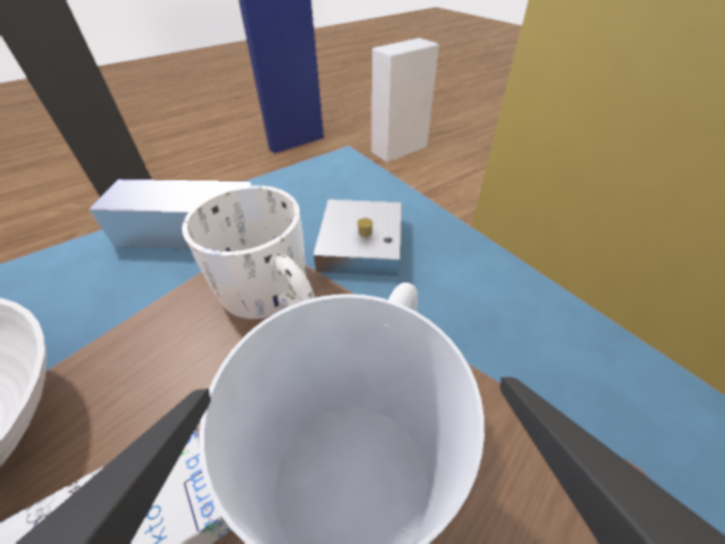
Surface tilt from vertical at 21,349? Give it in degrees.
about 41 deg
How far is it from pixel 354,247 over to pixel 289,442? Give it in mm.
about 150 mm
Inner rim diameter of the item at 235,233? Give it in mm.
about 71 mm
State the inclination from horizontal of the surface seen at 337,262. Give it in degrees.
about 88 deg
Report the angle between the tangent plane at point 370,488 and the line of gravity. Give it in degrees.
about 90 deg
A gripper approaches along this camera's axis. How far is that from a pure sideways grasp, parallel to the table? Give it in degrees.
about 45 deg
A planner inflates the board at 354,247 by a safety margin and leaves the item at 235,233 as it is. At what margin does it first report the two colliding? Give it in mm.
about 7 mm
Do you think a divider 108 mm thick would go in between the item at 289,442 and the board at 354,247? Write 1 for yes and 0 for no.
0
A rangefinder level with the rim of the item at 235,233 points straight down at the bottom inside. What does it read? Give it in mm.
about 61 mm
